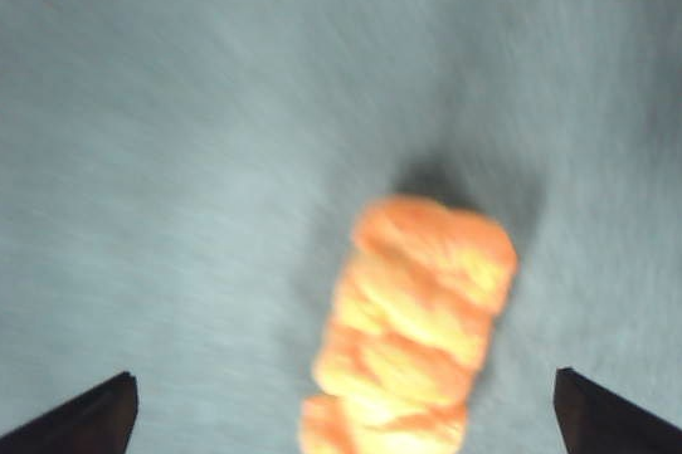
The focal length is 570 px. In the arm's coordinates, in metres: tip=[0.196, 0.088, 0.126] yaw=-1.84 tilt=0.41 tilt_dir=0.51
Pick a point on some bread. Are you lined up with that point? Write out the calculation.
Bread: at (412, 345)
Going straight down, the gripper lands at: (407, 325)
Gap right in the picture ≈ 0.003 m
Gap up in the picture ≈ -0.006 m
Picture right, in the arm's axes = (cos(yaw), sin(yaw)) = (cos(-1.84), sin(-1.84)) = (-0.266, -0.964)
Picture up, in the arm's axes = (-sin(yaw), cos(yaw)) = (0.964, -0.266)
Move = gap right × picture right + gap up × picture up = 0.003 × (-0.266, -0.964) + (-0.006) × (0.964, -0.266) = (-0.007, -0.001) m
New position = tip + move = (0.196, 0.088) + (-0.007, -0.001) = (0.189, 0.087) m
Distance to move = √((-0.007)² + (-0.001)²) = 0.007 m
Lined up (within 0.02 m)? 0.007 < 0.02, so yes
